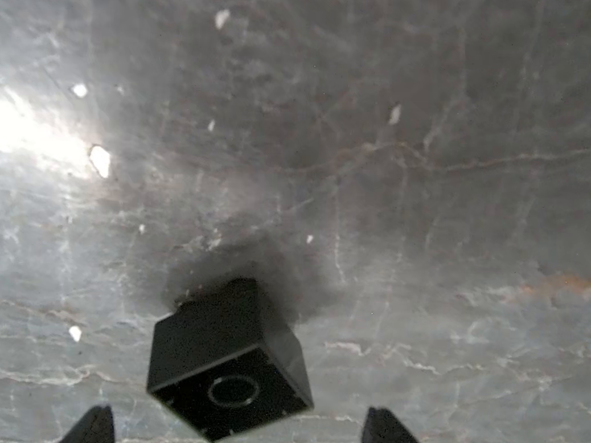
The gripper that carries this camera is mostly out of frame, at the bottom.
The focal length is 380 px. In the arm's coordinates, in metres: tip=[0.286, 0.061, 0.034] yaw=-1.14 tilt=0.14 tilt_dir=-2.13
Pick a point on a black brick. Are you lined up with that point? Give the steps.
Black brick: at (230, 360)
Where the gripper would land: (245, 399)
Error right in the image ~ -0.004 m
Error up in the image ~ 0.011 m
Image right, in the arm's axes = (cos(yaw), sin(yaw)) = (cos(-1.14), sin(-1.14)) = (0.418, -0.909)
Image up, in the arm's axes = (-sin(yaw), cos(yaw)) = (0.909, 0.418)
Move = error right * image right + error up * image up = -0.004 * (0.418, -0.909) + 0.011 * (0.909, 0.418) = (0.008, 0.008) m
Goal = tip + move = (0.286, 0.061) + (0.008, 0.008) = (0.294, 0.069) m
Length of the move = sqrt(0.008**2 + 0.008**2) = 0.011 m
Lined up (within 0.02 m)? 0.011 < 0.02, so yes
